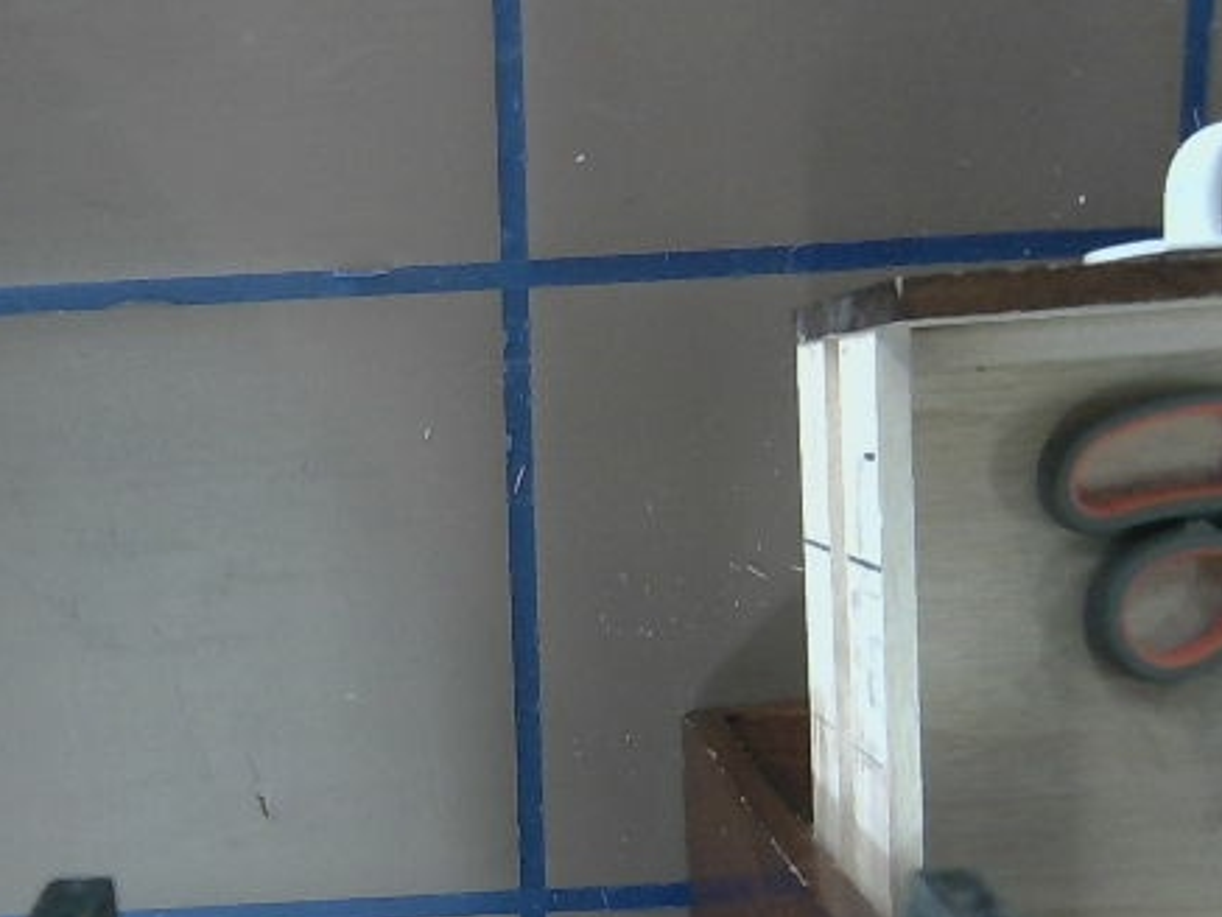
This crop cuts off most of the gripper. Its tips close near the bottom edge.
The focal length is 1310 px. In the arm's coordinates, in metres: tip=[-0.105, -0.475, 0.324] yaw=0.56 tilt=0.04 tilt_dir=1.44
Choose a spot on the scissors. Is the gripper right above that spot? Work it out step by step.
Scissors: at (1181, 473)
Spot straight below the gripper: (445, 521)
Gap right in the picture: about 0.198 m
Gap up in the picture: about 0.027 m
Picture right, in the arm's axes = (cos(yaw), sin(yaw)) = (cos(0.56), sin(0.56)) = (0.847, 0.531)
Picture up, in the arm's axes = (-sin(yaw), cos(yaw)) = (-0.531, 0.847)
Move = gap right * picture right + gap up * picture up = 0.198 * (0.847, 0.531) + 0.027 * (-0.531, 0.847) = (0.153, 0.128) m
New position = tip + move = (-0.105, -0.475) + (0.153, 0.128) = (0.048, -0.347) m
Distance to move = sqrt(0.153^2 + 0.128^2) = 0.199 m
Lined up (within 0.02 m)? 0.199 >= 0.02, so no
